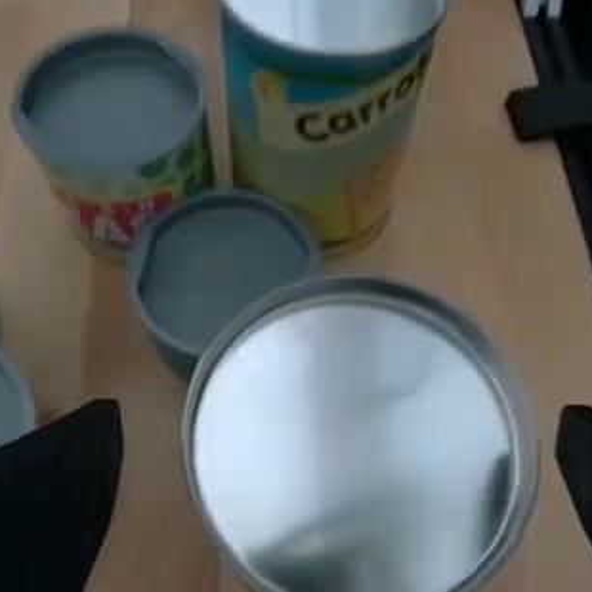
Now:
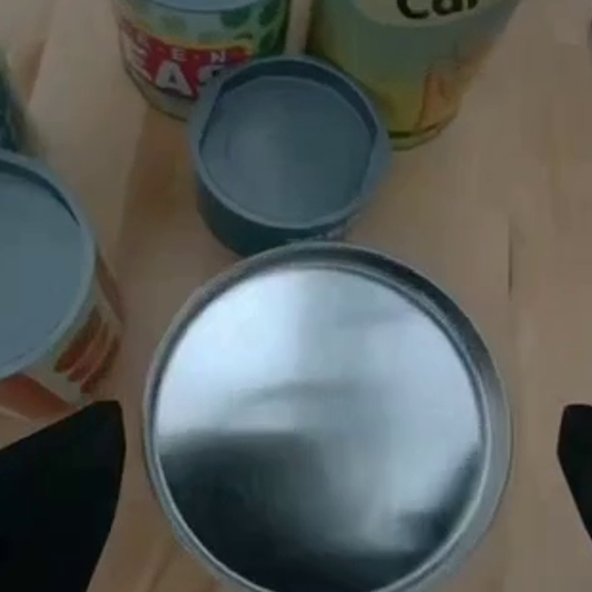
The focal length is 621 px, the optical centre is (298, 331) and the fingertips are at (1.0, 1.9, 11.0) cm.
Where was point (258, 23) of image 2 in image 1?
[177, 170]
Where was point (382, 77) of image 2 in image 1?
[304, 195]
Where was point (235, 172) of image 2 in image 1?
[176, 307]
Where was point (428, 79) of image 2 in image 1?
[348, 189]
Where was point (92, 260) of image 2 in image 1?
[33, 423]
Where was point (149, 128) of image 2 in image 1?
[99, 280]
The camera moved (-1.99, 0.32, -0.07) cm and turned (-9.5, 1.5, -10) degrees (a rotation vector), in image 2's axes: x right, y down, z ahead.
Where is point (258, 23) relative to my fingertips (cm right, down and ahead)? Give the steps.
Same point in image 1: (177, 170)
Lens distortion: small
Without the rotation = (177, 170) rotated by (9.5, -1.5, 10) degrees = (193, 31)
Shift in x = 193 − 258 = -65 px
Pixels from centre = 193 − 298 = -105 px
Depth = (focal length × move right − pixels from centre × move ahead) / shift = (621 × (-1.99) − (-105) × (-0.07)) / (-65) = (-1235.79 − 7.35) / (-65) = -1243.14 / (-65) = 19.1 cm
Right of the camera = (x − centre x) × depth / focal length = (258 − 298) × 19.1 / 621 = -1.2 cm
Down from the camera = (y − centre y) × depth / focal length = (23 − 331) × 19.1 / 621 = -9.5 cm
Offset = (right, down, depth) − fingertips = (-1.2, -9.5, 19.1) − (1.0, 1.9, 11.0) = (-2.2, -11.4, 8.1) cm
Between the fingers? no
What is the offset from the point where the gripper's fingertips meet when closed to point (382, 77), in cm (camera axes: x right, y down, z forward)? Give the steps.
Same point in image 1: (304, 195)
Lens distortion: small
Without the rotation = (304, 195) rotated by (9.5, -1.5, 10) degrees = (322, 84)
Shift in x = 322 − 382 = -60 px
Pixels from centre = 322 − 298 = 24 px
Depth = (focal length × move right − pixels from centre × move ahead) / shift = (621 × (-1.99) − 24 × (-0.07)) / (-60) = (-1235.79 − (-1.68)) / (-60) = -1234.11 / (-60) = 20.6 cm
Right of the camera = (x − centre x) × depth / focal length = (382 − 298) × 20.6 / 621 = 2.8 cm
Down from the camera = (y − centre y) × depth / focal length = (77 − 331) × 20.6 / 621 = -8.4 cm
Offset = (right, down, depth) − fingertips = (2.8, -8.4, 20.6) − (1.0, 1.9, 11.0) = (1.8, -10.3, 9.6) cm
Between the fingers? no
